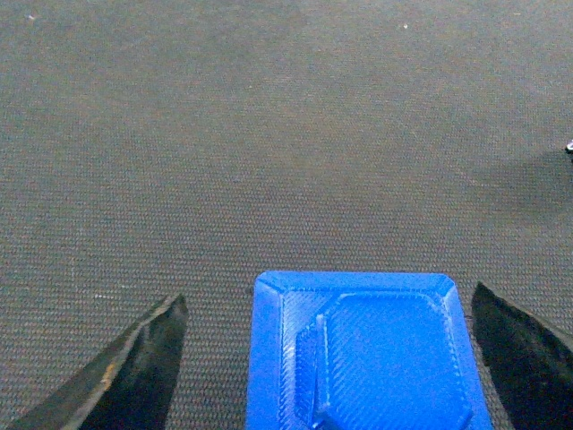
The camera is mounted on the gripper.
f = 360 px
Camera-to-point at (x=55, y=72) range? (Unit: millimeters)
about 231 mm
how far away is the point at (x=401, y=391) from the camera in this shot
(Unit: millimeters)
about 68 mm
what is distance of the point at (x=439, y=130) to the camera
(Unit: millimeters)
about 215 mm
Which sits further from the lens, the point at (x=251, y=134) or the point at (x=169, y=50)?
the point at (x=169, y=50)
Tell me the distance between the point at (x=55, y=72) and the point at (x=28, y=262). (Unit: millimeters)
about 143 mm
